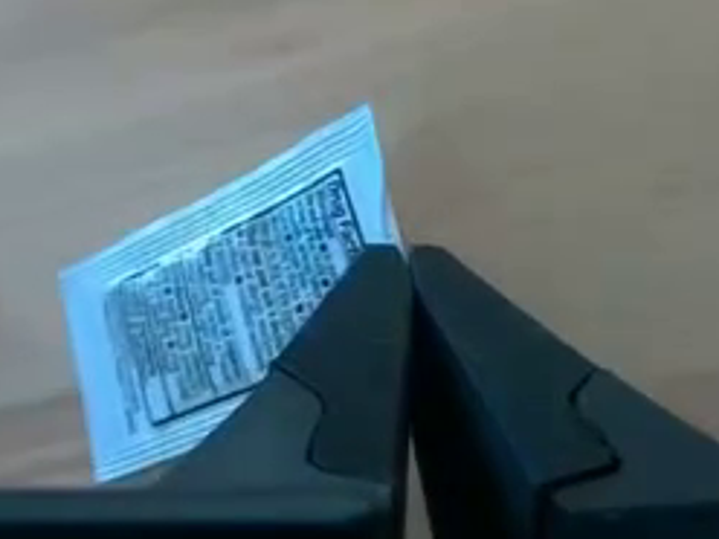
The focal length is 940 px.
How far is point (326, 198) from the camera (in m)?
0.133
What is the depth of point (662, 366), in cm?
11.6
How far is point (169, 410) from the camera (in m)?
0.133
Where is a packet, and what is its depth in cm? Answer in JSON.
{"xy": [221, 299], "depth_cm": 13.5}
